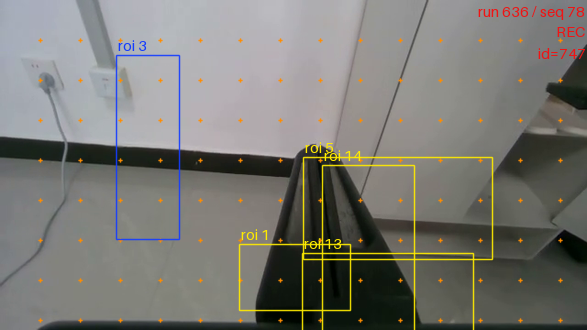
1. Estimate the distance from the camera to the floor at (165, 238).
0.725 m
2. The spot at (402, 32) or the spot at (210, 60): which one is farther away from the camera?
the spot at (210, 60)
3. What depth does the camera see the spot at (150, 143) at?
0.837 m
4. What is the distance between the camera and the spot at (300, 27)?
0.670 m
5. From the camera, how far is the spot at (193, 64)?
0.713 m
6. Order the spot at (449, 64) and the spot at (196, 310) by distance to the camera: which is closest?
the spot at (449, 64)
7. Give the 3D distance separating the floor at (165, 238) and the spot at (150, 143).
0.281 m
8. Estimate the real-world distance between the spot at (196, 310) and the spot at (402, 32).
0.634 m
